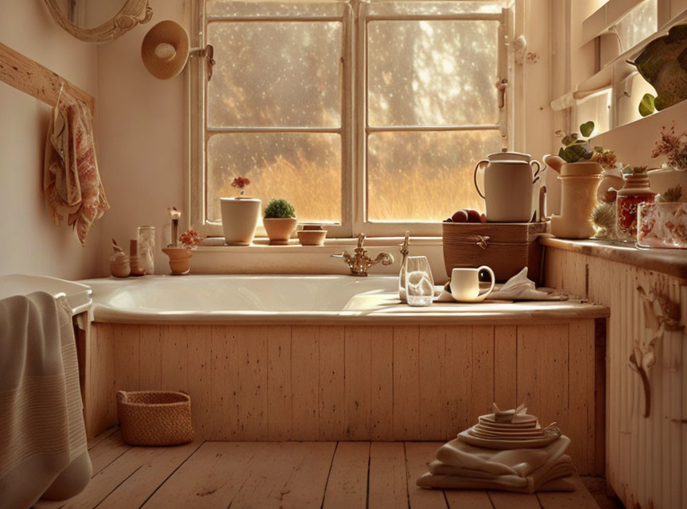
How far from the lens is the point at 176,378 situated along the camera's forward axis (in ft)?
8.31

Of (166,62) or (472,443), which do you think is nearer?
(472,443)

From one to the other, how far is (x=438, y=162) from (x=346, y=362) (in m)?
1.71

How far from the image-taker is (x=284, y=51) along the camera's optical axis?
3881 mm

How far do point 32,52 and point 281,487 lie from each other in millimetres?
2092

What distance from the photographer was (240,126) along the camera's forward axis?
390 cm

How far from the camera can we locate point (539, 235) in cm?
323

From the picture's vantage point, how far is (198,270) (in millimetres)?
3824

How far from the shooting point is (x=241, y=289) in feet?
11.7

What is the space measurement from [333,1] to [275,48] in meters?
0.38

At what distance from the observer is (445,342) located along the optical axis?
2.43 m

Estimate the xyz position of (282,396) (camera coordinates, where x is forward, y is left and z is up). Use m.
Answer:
(2.47, 0.20, -0.47)

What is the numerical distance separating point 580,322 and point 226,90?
91.2 inches

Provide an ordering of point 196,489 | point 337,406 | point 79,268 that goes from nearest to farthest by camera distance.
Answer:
point 196,489, point 337,406, point 79,268

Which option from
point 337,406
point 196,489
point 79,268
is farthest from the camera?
point 79,268

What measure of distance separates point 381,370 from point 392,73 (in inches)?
76.4

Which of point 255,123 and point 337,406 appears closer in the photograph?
point 337,406

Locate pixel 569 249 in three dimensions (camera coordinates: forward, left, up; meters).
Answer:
(2.75, -0.83, 0.02)

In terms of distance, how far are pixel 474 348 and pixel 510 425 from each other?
0.40m

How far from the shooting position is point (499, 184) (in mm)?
3193

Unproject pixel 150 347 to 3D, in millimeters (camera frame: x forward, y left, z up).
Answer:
(2551, 656, -315)

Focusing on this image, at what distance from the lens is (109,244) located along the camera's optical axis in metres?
3.87

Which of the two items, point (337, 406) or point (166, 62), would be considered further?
point (166, 62)
